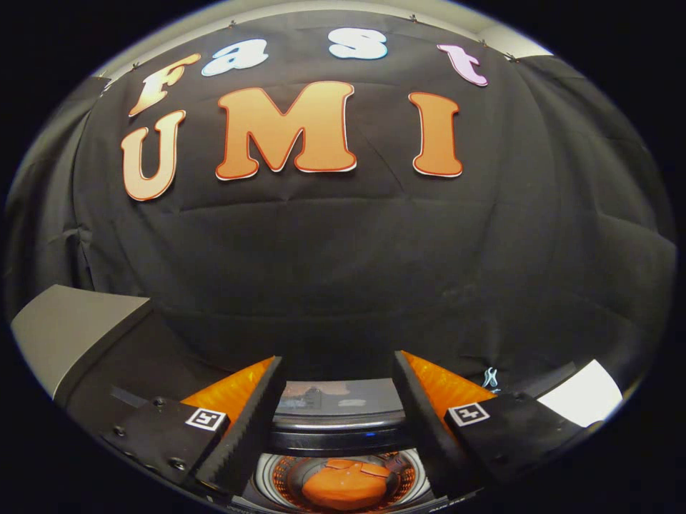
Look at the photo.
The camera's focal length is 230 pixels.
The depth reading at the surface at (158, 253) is 0.58 meters.
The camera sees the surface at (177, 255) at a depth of 0.59 meters.
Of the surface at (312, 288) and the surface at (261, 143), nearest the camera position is the surface at (261, 143).
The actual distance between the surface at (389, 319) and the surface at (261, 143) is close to 0.72 meters.
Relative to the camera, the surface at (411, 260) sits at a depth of 0.66 meters.
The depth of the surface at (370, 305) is 0.70 meters.
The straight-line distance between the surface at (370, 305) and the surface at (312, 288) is 0.19 meters.
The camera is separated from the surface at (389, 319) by 0.72 meters.
